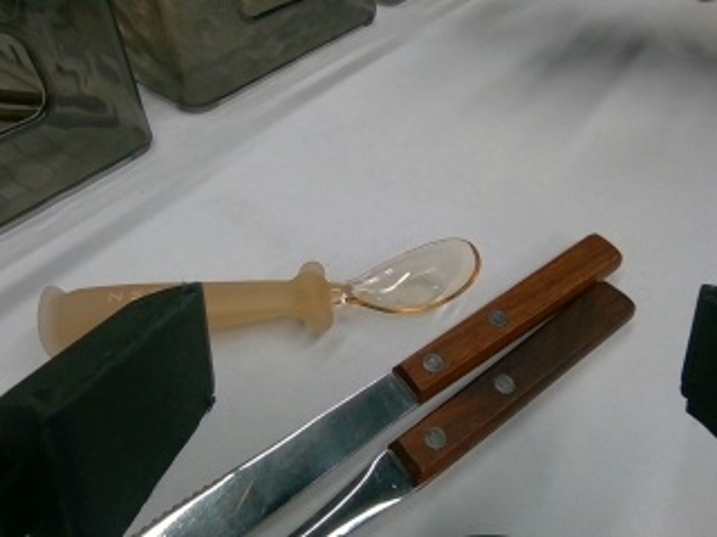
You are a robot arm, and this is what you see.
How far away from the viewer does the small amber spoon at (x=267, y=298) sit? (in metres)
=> around 0.153 m
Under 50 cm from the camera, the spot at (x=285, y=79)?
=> yep
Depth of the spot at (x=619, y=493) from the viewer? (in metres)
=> around 0.129 m
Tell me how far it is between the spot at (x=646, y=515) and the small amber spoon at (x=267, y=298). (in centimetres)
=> around 12.4 cm
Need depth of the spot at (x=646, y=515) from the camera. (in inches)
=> around 4.9 in
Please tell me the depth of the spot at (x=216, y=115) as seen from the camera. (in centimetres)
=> around 23.4 cm
